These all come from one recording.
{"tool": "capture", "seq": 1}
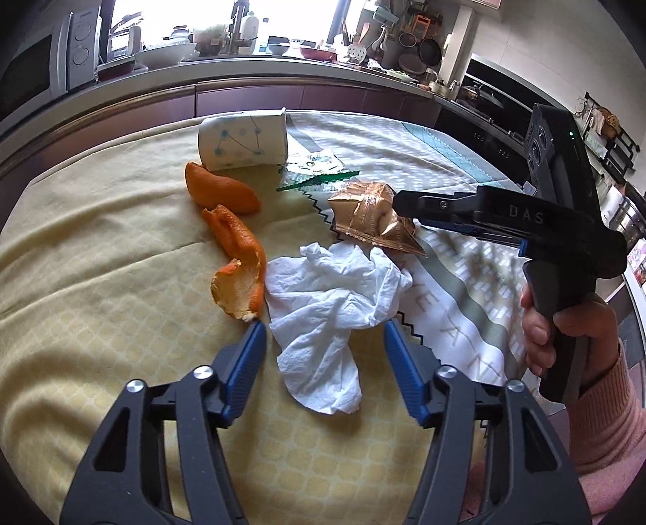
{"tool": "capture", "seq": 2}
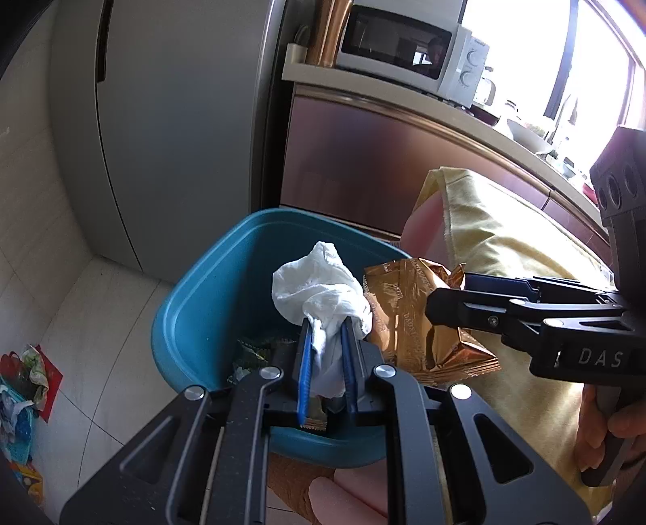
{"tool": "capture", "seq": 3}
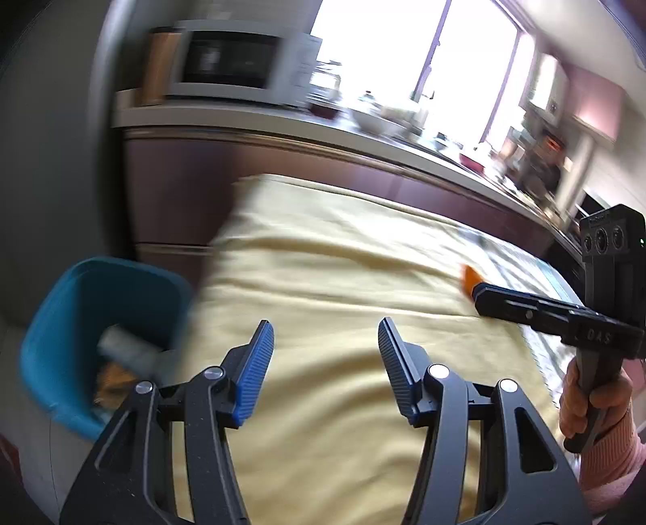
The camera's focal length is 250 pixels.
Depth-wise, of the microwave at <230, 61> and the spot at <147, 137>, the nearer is the spot at <147, 137>.
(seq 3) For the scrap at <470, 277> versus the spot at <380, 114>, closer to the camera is the scrap at <470, 277>.
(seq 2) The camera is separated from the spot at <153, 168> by 49 centimetres.
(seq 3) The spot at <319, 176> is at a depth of 59 centimetres.
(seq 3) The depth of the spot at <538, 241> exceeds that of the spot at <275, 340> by 105 centimetres.
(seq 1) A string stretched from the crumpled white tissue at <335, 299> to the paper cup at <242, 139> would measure 15 centimetres.
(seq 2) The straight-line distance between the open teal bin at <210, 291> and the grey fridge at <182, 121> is 44 centimetres.
